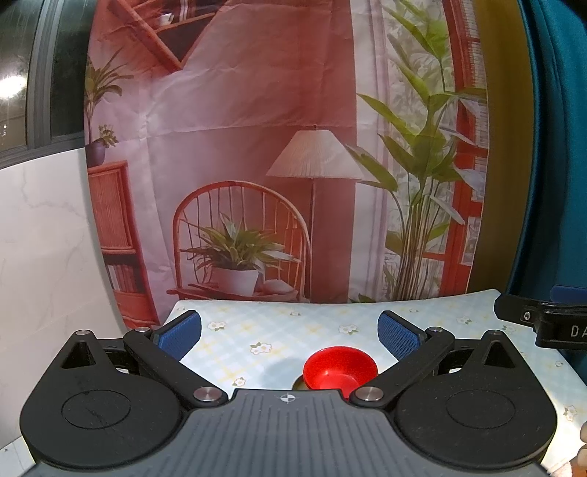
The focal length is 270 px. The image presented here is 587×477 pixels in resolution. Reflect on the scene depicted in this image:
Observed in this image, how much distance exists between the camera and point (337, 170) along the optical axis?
0.60 metres

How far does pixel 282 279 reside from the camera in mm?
725

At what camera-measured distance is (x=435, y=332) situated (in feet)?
0.29

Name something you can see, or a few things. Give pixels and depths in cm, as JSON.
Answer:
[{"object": "small glossy red plastic bowl", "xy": [339, 372], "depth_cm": 44.6}, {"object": "tabletop", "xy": [330, 319], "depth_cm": 60.0}]

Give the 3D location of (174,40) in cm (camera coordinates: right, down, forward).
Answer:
(-30.0, -51.1, 50.2)

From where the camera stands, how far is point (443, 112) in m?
0.53

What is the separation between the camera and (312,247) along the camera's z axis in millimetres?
686

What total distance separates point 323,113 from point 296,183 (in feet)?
0.58

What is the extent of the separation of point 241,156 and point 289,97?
17.8 centimetres

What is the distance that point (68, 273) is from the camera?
25.93 inches

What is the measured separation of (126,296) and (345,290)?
705mm

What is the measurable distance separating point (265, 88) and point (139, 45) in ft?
1.30

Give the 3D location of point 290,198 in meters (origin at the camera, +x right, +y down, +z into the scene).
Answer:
(-0.006, -0.103, 0.642)

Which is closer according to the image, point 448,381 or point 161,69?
point 448,381

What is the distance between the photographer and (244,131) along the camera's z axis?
0.59 metres

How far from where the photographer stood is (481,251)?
65.2 cm

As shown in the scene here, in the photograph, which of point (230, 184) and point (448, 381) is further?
point (230, 184)

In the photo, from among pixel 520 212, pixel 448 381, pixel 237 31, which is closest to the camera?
pixel 448 381
